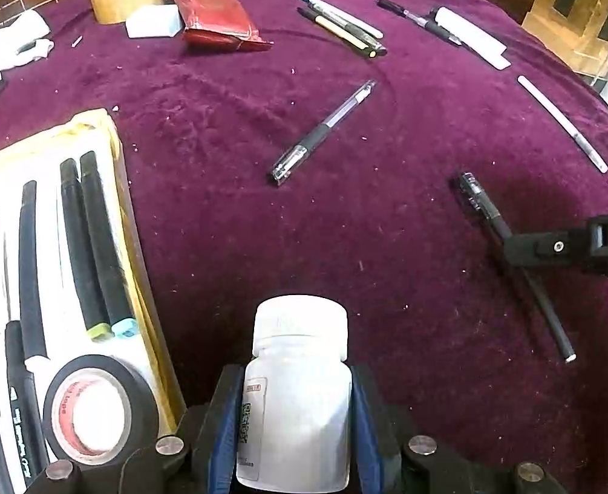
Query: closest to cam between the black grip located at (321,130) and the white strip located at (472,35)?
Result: black grip
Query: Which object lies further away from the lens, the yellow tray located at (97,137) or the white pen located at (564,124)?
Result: white pen
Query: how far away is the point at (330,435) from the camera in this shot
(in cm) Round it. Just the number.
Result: 9
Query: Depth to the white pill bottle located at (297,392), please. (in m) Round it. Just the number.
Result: 0.09
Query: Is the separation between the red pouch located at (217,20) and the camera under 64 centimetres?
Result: Yep.
